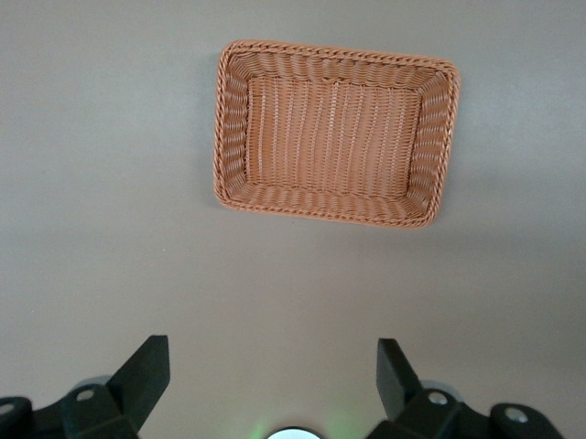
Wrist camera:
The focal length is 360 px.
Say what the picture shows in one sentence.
The picture shows an empty brown wicker basket on a plain grey surface, with the black fingers of a gripper at the bottom edge.
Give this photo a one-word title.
Basket
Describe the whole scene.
An empty, woven rectangular container sits on a plain grey surface. Two black gripper parts reach in from the bottom corners, with a bright white rounded shape between them at the lower edge.
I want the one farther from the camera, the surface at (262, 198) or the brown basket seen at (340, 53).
surface at (262, 198)
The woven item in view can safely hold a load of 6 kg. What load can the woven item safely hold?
It can safely hold 6 kg.
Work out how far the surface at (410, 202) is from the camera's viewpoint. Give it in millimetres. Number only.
575
